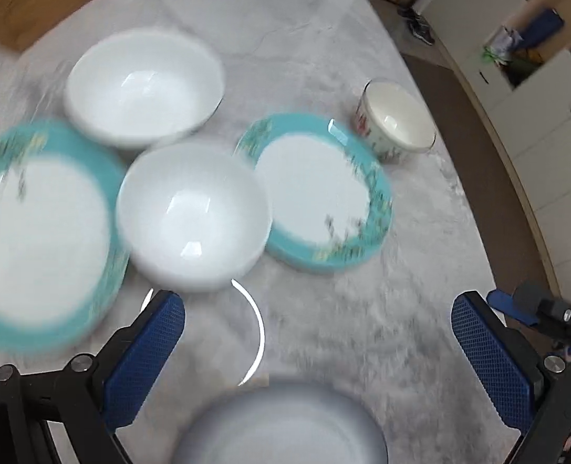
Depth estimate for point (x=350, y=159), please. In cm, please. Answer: About 36.2 centimetres.
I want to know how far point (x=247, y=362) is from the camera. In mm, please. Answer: Roughly 249 millimetres.
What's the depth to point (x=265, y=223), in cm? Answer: Maybe 25.0 centimetres.
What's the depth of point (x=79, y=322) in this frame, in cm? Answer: Point (x=79, y=322) sits about 20.8 centimetres away.
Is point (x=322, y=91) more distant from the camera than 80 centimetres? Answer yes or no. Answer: no
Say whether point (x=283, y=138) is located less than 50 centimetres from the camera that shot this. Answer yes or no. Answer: yes
